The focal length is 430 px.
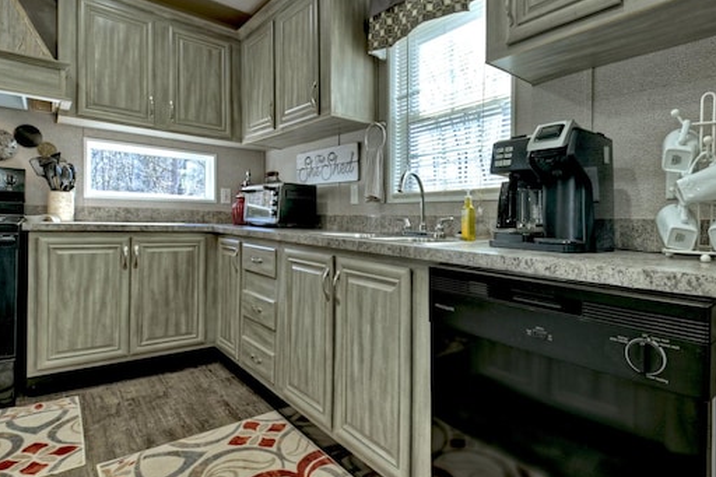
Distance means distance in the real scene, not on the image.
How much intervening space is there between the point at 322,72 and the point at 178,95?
4.33ft

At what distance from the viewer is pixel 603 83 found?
1.47 m

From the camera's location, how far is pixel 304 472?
1.80 meters

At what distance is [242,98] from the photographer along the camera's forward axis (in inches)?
134

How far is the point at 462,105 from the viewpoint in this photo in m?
2.08

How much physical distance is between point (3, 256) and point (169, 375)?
1.14 metres

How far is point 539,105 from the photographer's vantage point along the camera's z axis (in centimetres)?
168

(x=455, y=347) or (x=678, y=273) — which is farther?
(x=455, y=347)

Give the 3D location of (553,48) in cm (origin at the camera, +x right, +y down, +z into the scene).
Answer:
(65, -64, 136)

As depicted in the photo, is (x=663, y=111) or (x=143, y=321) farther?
(x=143, y=321)

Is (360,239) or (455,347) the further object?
(360,239)

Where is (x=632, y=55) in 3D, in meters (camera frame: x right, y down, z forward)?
(0.94, -0.63, 1.37)

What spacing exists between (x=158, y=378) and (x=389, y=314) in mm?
2008

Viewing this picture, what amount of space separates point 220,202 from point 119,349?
1.43 m

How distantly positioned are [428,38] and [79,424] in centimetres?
265

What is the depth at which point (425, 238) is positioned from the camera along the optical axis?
1982 millimetres

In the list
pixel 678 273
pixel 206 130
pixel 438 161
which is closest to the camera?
pixel 678 273

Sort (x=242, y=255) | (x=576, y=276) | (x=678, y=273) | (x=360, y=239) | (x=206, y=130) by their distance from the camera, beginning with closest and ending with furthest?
(x=678, y=273) < (x=576, y=276) < (x=360, y=239) < (x=242, y=255) < (x=206, y=130)

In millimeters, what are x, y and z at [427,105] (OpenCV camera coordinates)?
(381, -725, 2272)

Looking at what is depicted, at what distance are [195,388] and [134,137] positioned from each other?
1.92 metres

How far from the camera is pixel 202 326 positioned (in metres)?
3.03

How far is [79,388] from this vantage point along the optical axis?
8.85ft

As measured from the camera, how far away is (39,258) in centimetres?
252
